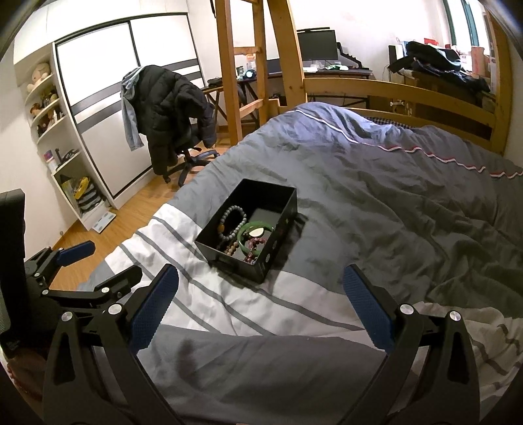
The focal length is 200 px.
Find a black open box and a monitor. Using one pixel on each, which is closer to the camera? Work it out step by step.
Black open box: at (277, 235), depth ≈ 33.6 cm
Monitor: at (317, 42), depth ≈ 132.3 cm
Depths: 33.6 < 132.3
Closer to the camera: black open box
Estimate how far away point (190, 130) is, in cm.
139.0
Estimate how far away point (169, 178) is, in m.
1.815
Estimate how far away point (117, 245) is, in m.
1.263
